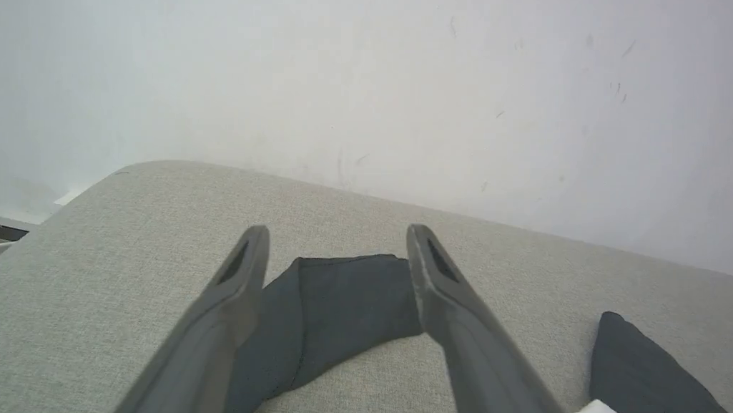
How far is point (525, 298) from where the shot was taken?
353mm

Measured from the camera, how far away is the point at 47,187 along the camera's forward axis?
2.194 ft

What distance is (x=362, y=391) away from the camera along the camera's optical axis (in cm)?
23.8

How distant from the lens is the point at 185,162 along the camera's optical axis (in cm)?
50.5

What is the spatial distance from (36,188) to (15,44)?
29.4cm

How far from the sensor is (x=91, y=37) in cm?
51.2

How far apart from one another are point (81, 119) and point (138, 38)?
0.200m

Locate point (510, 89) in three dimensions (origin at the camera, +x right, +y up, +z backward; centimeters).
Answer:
(22.6, 18.4, -55.1)

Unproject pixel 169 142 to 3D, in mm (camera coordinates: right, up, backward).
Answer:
(-357, 114, -611)

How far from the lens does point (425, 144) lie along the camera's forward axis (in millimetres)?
605

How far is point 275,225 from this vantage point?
1.231ft

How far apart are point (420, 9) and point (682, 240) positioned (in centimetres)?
68.6

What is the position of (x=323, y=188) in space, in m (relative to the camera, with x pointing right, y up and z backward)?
(-0.061, 0.024, -0.488)

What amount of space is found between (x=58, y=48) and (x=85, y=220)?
39.2cm

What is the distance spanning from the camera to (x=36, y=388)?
0.656 feet

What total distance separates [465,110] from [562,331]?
1.188 feet

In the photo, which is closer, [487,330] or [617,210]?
[487,330]

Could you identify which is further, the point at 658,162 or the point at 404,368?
the point at 658,162

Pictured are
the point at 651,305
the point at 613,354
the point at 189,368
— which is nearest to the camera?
the point at 189,368

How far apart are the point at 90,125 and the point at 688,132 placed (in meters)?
1.033

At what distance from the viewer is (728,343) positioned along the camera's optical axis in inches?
14.78

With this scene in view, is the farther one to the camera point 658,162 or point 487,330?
point 658,162

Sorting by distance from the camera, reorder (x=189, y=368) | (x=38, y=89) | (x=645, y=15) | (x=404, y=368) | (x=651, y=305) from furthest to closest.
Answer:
1. (x=38, y=89)
2. (x=645, y=15)
3. (x=651, y=305)
4. (x=404, y=368)
5. (x=189, y=368)
